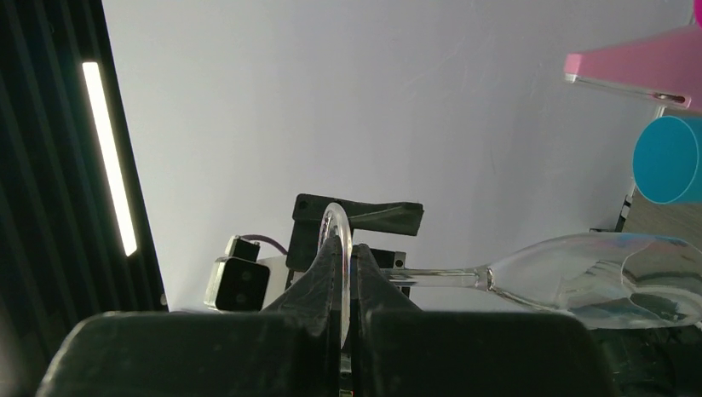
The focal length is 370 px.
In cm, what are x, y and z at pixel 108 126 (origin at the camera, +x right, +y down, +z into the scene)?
(-136.0, -40.4, 207.1)

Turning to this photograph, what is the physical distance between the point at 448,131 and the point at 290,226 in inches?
14.47

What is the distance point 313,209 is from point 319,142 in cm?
41.8

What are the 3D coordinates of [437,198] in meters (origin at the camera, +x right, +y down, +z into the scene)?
(0.170, -0.001, 0.724)

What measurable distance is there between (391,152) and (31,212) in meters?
1.81

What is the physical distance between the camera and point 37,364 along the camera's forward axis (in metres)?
1.71

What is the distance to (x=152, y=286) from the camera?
8.141 feet

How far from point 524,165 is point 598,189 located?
0.15 metres

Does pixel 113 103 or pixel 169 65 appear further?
pixel 113 103

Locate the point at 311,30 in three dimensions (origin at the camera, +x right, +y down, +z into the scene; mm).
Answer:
(-67, -285, 623)

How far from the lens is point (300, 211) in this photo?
0.973 feet

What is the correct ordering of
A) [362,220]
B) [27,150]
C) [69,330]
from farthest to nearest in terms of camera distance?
1. [69,330]
2. [27,150]
3. [362,220]

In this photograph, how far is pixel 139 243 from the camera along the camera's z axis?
234.8 centimetres

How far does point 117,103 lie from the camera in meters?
2.12

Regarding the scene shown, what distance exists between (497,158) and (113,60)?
724mm

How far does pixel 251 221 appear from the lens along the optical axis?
772 millimetres

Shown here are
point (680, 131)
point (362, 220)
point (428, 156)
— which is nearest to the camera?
point (362, 220)

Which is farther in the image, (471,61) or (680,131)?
(471,61)

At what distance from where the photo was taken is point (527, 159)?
68.2 cm

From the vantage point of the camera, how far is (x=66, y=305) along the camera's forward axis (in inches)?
71.72

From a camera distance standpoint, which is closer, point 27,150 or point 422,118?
point 422,118

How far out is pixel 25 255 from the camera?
63.61 inches

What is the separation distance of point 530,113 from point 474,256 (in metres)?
0.30
